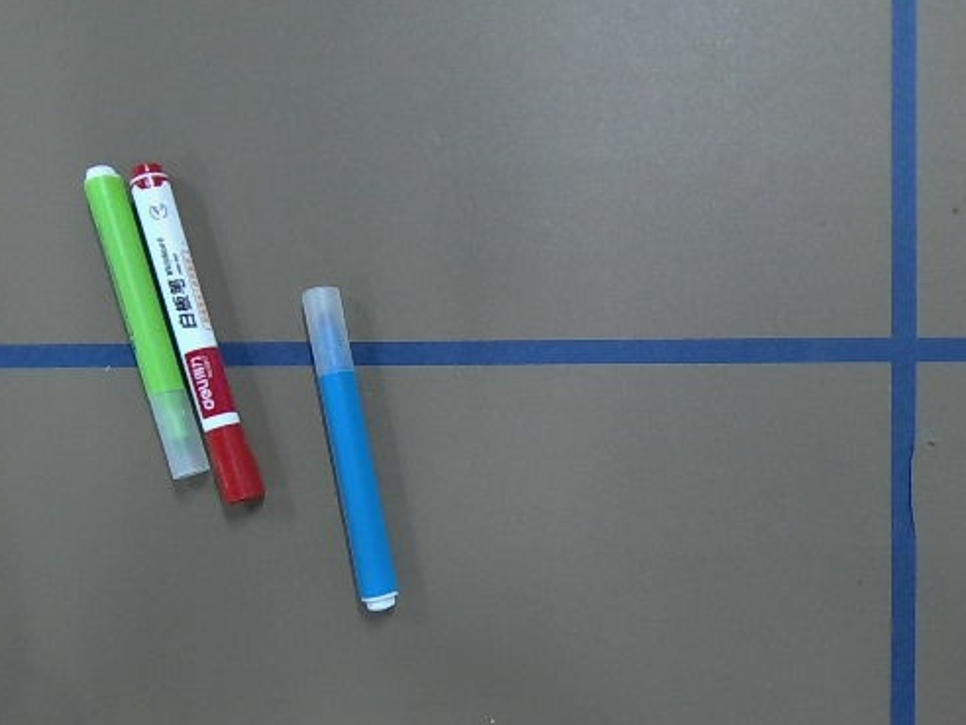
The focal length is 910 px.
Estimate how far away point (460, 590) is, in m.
0.377
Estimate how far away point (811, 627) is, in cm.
37.1
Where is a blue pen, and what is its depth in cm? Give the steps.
Position in the image: (324, 311)
Edges: (318, 287), (382, 610)
Apparent span = sqrt((382 - 318)^2 + (610 - 287)^2) = 329 px
Real span: about 13.4 cm
Distance from the camera = focal length * real span / apparent span = 910 * 13.4 / 329 = 37.1 cm
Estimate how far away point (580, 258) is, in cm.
37.6
